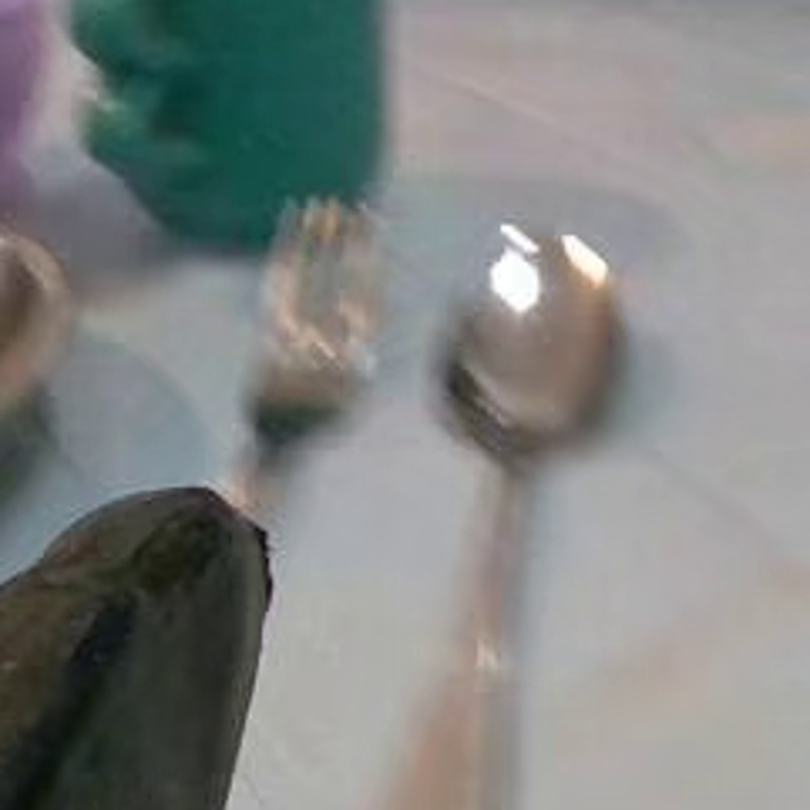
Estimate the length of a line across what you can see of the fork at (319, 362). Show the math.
Physical size: about 2.7 cm
Edges: (258, 353), (371, 371)
Size in pixels = sqrt((371 - 258)^2 + (371 - 353)^2) = 114 px
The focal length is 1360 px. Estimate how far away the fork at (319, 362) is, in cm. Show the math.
Distance from the camera = focal length * physical size / size in pixels = 1360 * 2.7 / 114 = 32.2 cm
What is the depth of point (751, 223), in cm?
39.3
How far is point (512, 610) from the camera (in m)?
0.235
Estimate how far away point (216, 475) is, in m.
0.268
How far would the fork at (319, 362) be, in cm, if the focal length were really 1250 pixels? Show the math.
Distance from the camera = focal length * physical size / size in pixels = 1250 * 2.7 / 114 = 29.6 cm
